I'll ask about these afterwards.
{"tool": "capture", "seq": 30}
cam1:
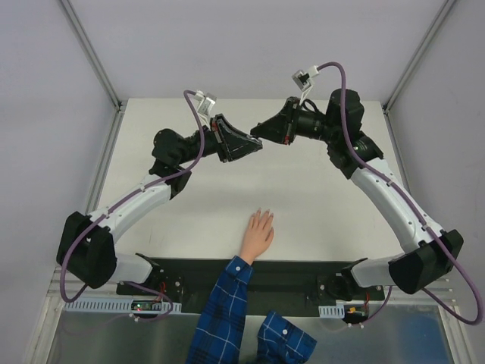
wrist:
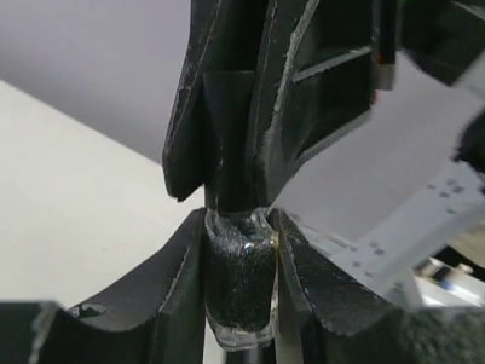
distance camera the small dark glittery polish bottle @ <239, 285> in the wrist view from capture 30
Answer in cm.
The small dark glittery polish bottle @ <239, 285> in the wrist view from capture 30 is at a depth of 12.2 centimetres.

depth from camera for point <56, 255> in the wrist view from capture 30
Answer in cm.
The picture puts point <56, 255> in the wrist view from capture 30 at a depth of 55.7 centimetres.

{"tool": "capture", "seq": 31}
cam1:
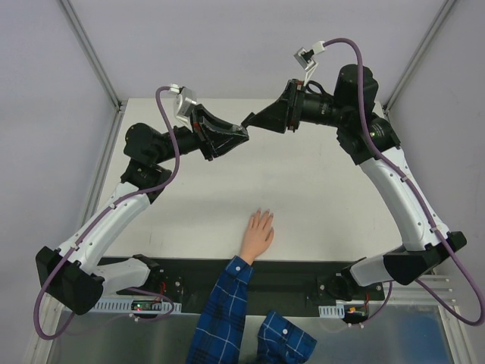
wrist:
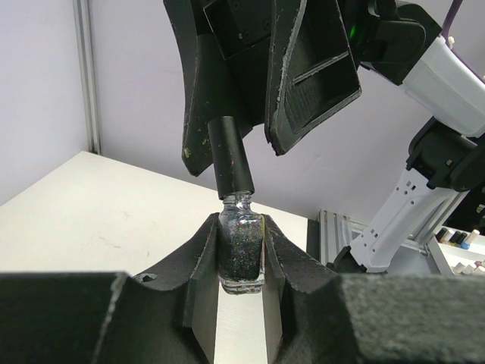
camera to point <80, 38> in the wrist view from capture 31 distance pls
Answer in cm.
The range from the camera to point <80, 38> in the wrist view from capture 31 is 73.8 centimetres.

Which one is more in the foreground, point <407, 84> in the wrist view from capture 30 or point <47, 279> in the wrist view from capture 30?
Comparing how far point <407, 84> in the wrist view from capture 30 and point <47, 279> in the wrist view from capture 30 are from the camera, the nearer is point <47, 279> in the wrist view from capture 30.

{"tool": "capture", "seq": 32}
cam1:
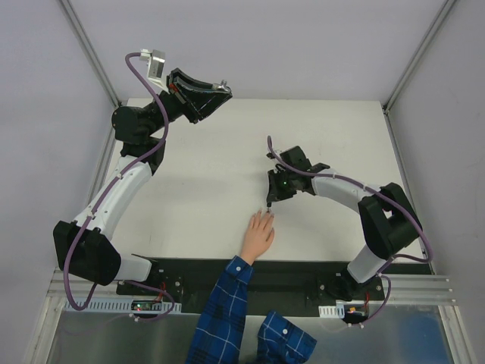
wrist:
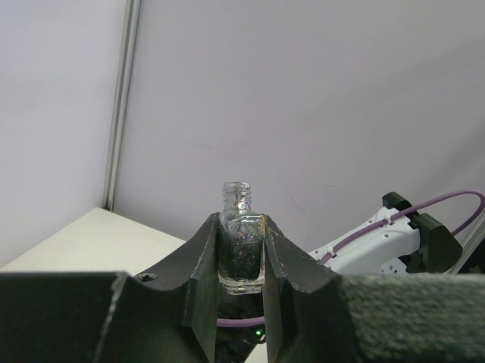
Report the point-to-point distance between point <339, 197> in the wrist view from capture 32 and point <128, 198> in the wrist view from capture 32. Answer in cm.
A string stretched from point <339, 197> in the wrist view from capture 32 to point <128, 198> in the wrist view from capture 32 would measure 66.2 centimetres.

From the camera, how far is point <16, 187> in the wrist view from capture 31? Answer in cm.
The z-distance from the camera to point <16, 187> in the wrist view from capture 31 is 68.4 centimetres.

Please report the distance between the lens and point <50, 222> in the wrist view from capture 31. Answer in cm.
The distance from the camera to point <50, 222> in the wrist view from capture 31 is 65.1 centimetres.

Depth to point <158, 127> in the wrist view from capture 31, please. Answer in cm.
Looking through the camera, point <158, 127> in the wrist view from capture 31 is about 85.9 centimetres away.

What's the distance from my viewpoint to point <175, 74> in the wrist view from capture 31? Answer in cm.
The z-distance from the camera to point <175, 74> in the wrist view from capture 31 is 76.2 centimetres.

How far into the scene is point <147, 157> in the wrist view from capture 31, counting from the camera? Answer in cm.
Point <147, 157> in the wrist view from capture 31 is at a depth of 92.2 centimetres.

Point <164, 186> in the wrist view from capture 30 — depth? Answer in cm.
The depth of point <164, 186> in the wrist view from capture 30 is 76.2 centimetres.

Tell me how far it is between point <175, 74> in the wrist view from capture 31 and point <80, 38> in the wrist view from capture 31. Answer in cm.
Taking depth into account, point <175, 74> in the wrist view from capture 31 and point <80, 38> in the wrist view from capture 31 are 24.9 centimetres apart.

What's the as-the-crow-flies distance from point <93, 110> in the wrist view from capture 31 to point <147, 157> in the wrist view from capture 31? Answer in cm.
Point <147, 157> in the wrist view from capture 31 lies at a distance from point <93, 110> in the wrist view from capture 31 of about 20.0 centimetres.

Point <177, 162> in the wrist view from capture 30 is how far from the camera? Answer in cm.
The camera depth at point <177, 162> in the wrist view from capture 30 is 12.2 centimetres.

